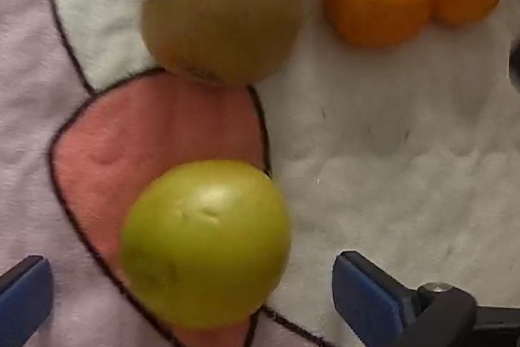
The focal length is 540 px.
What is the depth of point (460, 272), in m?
0.164
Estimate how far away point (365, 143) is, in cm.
17.3
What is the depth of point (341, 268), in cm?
13.2
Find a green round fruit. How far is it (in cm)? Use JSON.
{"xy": [206, 239], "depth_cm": 12.7}
